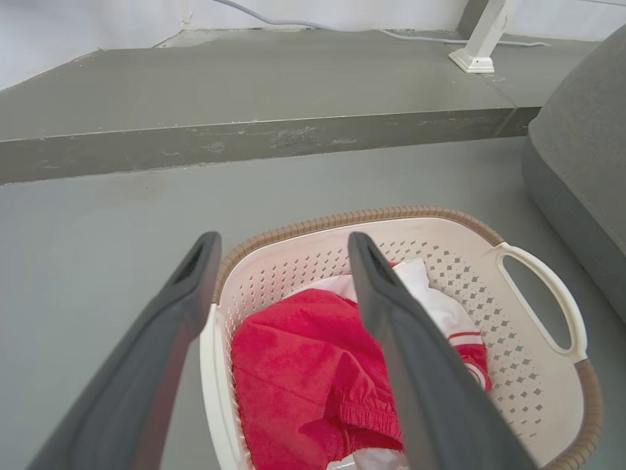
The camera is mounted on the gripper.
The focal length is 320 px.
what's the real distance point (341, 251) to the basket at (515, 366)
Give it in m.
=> Approximately 0.198m
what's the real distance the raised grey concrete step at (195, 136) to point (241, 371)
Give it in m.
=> Approximately 0.342m
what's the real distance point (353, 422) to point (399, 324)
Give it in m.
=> Approximately 0.236m
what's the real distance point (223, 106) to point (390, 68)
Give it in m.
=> Approximately 0.357m
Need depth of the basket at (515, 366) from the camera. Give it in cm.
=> Approximately 32.6cm
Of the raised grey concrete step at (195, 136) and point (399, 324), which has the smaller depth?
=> Point (399, 324)
